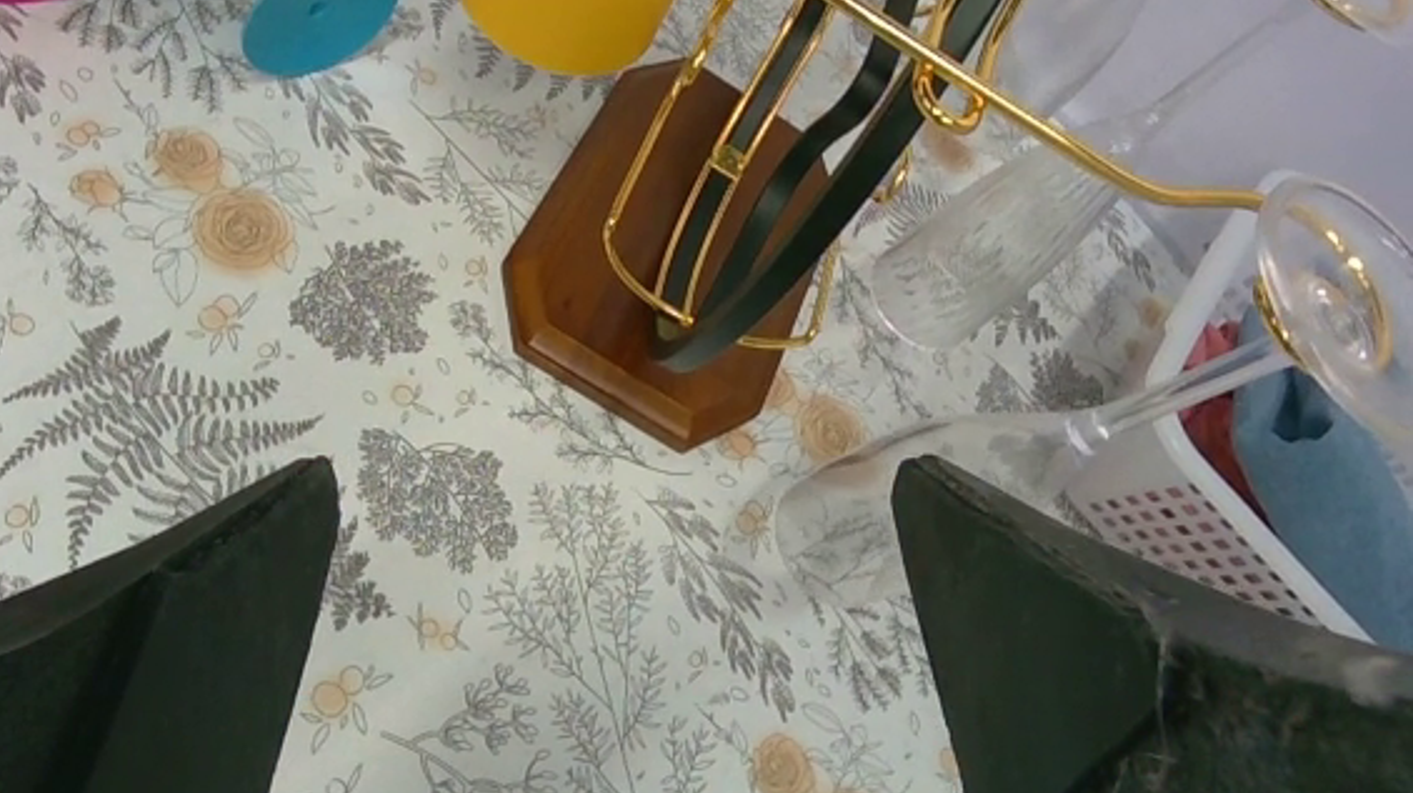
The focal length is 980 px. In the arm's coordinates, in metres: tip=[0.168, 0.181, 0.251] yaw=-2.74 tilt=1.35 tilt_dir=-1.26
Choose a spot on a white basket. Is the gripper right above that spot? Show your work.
White basket: at (1154, 499)
Spot straight below the gripper: (375, 678)
Offset right in the picture ≈ 0.344 m
Offset up in the picture ≈ 0.089 m
Picture right, in the arm's axes = (cos(yaw), sin(yaw)) = (cos(-2.74), sin(-2.74)) = (-0.920, -0.391)
Picture up, in the arm's axes = (-sin(yaw), cos(yaw)) = (0.391, -0.920)
Move = offset right × picture right + offset up × picture up = 0.344 × (-0.920, -0.391) + 0.089 × (0.391, -0.920) = (-0.282, -0.216) m
Target = tip + move = (0.168, 0.181) + (-0.282, -0.216) = (-0.114, -0.035) m
Length of the move = √((-0.282)² + (-0.216)²) = 0.355 m
Lined up (within 0.02 m)? 0.355 ≥ 0.02, so no
